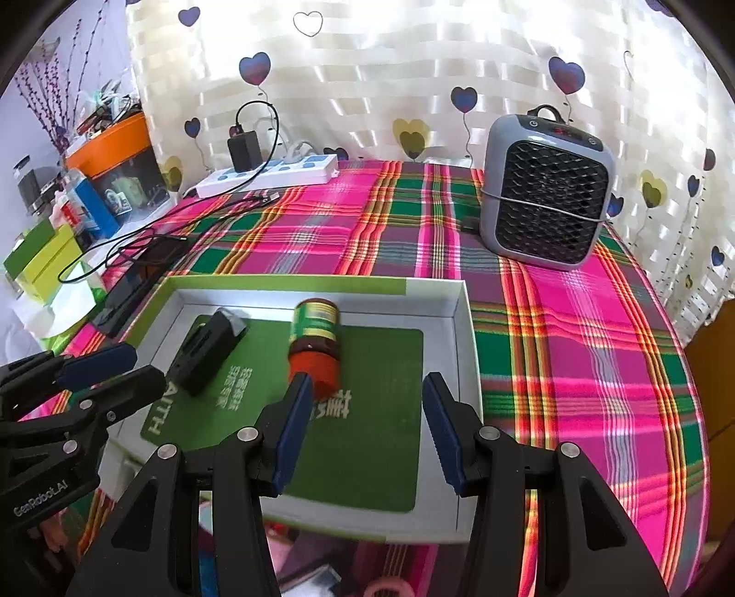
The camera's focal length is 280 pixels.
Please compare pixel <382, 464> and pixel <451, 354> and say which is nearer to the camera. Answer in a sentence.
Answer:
Depth-wise, of pixel <382, 464> and pixel <451, 354>, the nearer is pixel <382, 464>.
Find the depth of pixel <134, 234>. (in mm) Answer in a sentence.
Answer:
The depth at pixel <134, 234> is 370 millimeters.
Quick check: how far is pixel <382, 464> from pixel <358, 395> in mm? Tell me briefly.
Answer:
Straight-line distance, pixel <382, 464> to pixel <358, 395>: 44 millimeters.
